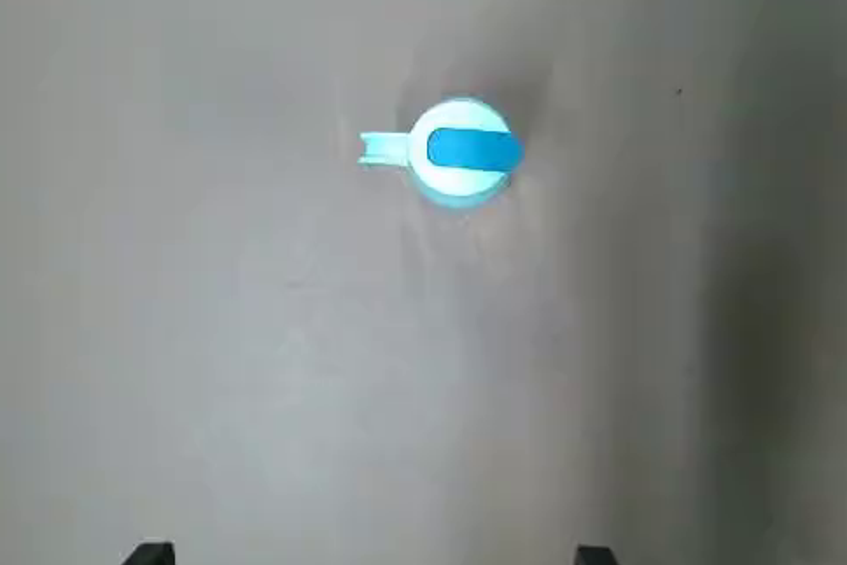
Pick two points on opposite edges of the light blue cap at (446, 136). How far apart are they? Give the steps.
True span ≈ 5.6 cm
Opposite edges: (421, 186), (466, 99)
Span in pixels = √((466 − 421)² + (186 − 99)²) = 98 px
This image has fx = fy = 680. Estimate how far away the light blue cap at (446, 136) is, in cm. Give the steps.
Distance from the camera = focal length × true span ÷ span in pixels = 680 × 5.6 ÷ 98 = 38.9 cm
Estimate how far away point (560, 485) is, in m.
0.63
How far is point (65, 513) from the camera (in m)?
0.66
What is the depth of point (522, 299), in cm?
59.7
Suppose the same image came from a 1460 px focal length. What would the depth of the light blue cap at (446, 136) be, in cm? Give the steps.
Distance from the camera = focal length × true span ÷ span in pixels = 1460 × 5.6 ÷ 98 = 83.4 cm
